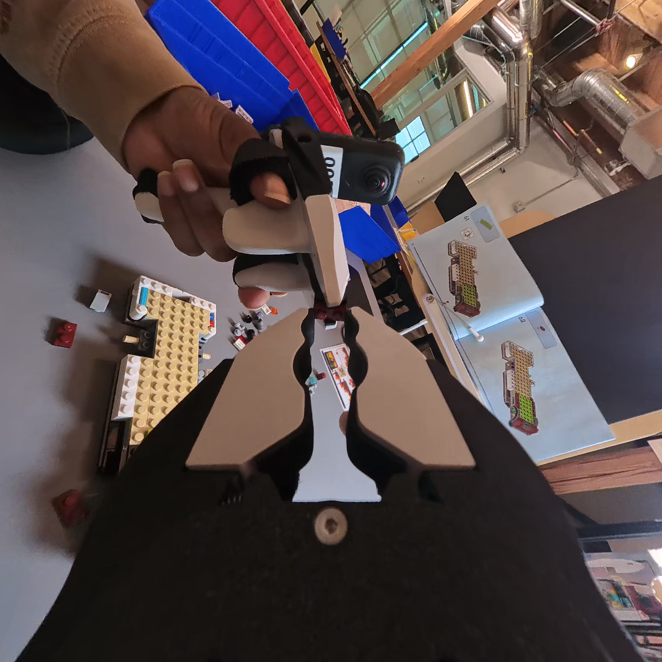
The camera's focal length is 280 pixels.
Input: distance from camera to the point at (71, 278)? (in centimeters) Just the number.
Output: 19
Input: distance from camera to the point at (54, 546)? (in centimeters) Just the number.
Output: 14
Input: distance from camera to the point at (657, 478)? (in centimeters) Just the number.
Output: 181
Input: distance from camera to the point at (269, 337)? (in centimeters) Just the number.
Output: 11
Input: distance from camera to the point at (447, 497)? (in centimeters) Just the number.
Output: 6
Input: distance from camera to the point at (603, 507)? (in centimeters) Just the number.
Output: 213
Input: Measure the straight-line distance from the point at (269, 337) to the point at (603, 507). (in centimeters) Just the number.
Output: 322
